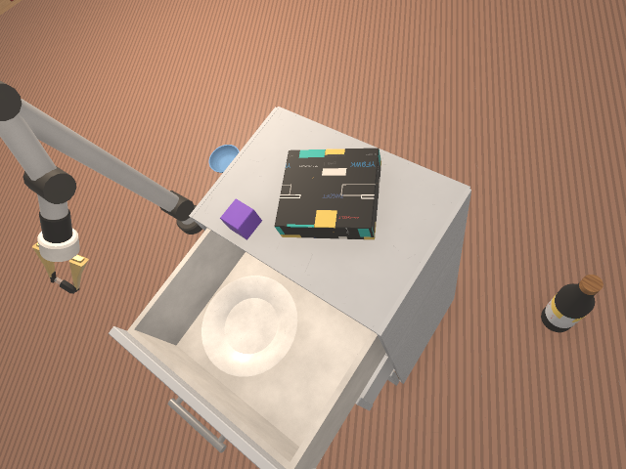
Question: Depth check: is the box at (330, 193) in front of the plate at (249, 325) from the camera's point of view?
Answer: Yes

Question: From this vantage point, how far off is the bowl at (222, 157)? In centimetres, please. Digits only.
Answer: 130.9

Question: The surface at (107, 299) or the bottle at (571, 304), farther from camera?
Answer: surface at (107, 299)

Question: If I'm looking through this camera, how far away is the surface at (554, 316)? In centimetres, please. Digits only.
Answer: 84.7

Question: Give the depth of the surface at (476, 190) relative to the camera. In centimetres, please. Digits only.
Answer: 108.0

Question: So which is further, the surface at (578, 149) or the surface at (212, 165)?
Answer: surface at (212, 165)

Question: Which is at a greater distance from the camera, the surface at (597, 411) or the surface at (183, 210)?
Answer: surface at (183, 210)

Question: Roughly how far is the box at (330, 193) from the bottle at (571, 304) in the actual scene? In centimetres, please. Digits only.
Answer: 51.1

